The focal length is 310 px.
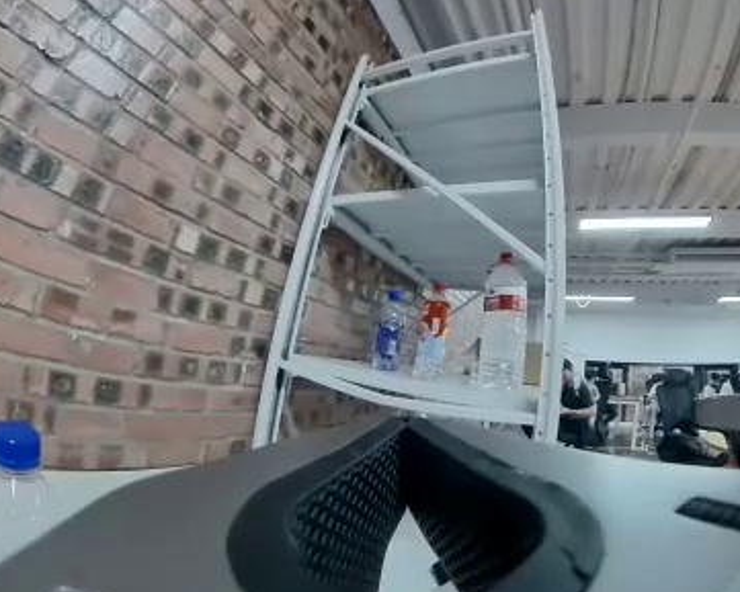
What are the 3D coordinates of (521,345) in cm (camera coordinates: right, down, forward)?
(35.5, 12.4, 68.0)

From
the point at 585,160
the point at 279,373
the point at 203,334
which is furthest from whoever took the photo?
the point at 585,160

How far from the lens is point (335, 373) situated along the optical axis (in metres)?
0.676

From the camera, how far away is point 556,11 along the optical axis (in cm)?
112.6

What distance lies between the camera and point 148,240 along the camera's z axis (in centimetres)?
51.7

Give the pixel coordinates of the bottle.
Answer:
(11, 474)

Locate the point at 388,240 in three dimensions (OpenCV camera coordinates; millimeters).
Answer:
(63, -193, 1068)

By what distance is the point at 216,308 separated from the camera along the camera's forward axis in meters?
0.652

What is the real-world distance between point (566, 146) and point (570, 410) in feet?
8.296

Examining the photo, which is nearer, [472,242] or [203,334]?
[203,334]

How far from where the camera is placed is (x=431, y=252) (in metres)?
1.103

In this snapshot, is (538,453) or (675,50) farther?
(675,50)

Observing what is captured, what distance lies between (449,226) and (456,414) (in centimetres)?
52.7

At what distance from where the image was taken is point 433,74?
0.765 m

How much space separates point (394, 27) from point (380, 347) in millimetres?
1402

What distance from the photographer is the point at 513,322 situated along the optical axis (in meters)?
0.681

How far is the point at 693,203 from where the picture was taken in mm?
2313

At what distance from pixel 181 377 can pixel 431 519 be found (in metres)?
0.650
